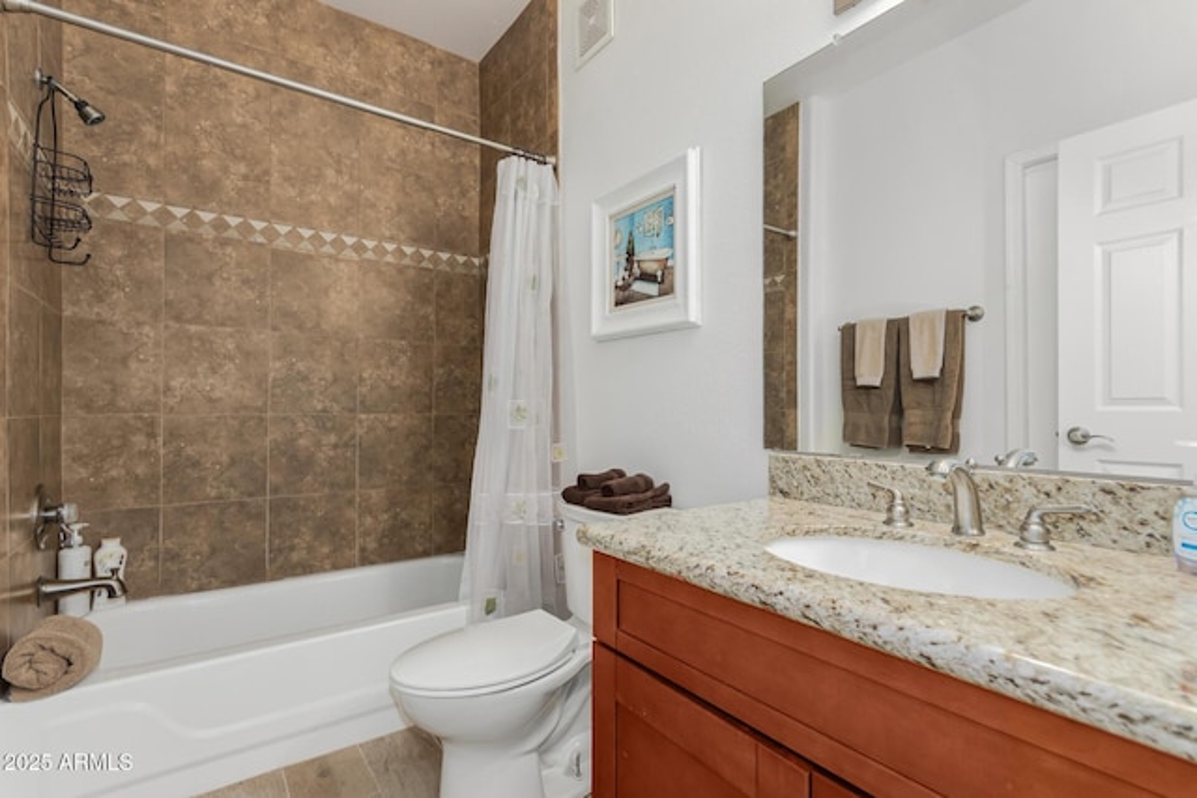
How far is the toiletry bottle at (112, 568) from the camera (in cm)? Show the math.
Edge pixels: (110, 537), (110, 607)
Real size ~ 24.0 cm
Size in pixels = 607 - 537 = 70 px
Focal length ~ 550 px
Distance from the camera = focal length * real size / size in pixels = 550 * 24.0 / 70 = 188.6 cm
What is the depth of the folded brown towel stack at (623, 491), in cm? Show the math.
Edge pixels: (565, 488), (671, 505)
Real size ~ 31.1 cm
Size in pixels = sqrt((671 - 565)**2 + (505 - 488)**2) = 107 px
Distance from the camera = focal length * real size / size in pixels = 550 * 31.1 / 107 = 159.9 cm
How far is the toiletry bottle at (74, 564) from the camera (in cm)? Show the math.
Edge pixels: (74, 523), (74, 616)
Real size ~ 30.2 cm
Size in pixels = 616 - 523 = 93 px
Distance from the camera = focal length * real size / size in pixels = 550 * 30.2 / 93 = 178.6 cm
